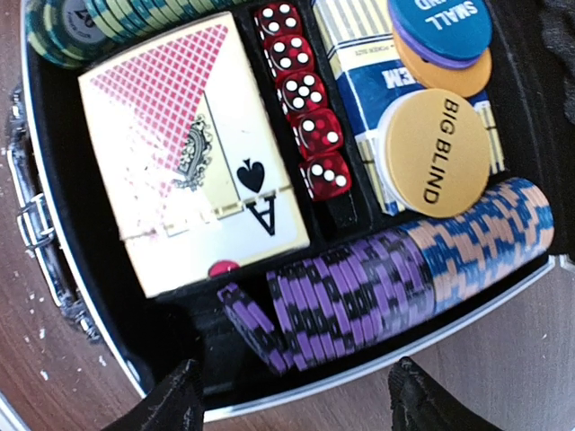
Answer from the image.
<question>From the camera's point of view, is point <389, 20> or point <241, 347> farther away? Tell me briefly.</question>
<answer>Probably point <241, 347>.</answer>
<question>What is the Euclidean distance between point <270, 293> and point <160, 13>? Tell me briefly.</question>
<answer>Around 0.106 metres.</answer>
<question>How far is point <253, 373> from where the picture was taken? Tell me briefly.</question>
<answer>It's roughly 0.112 metres from the lens.</answer>
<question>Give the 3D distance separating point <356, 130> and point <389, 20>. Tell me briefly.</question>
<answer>Roughly 0.048 metres.</answer>
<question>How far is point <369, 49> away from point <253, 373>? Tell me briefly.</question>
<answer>Best guess: 0.134 metres.</answer>
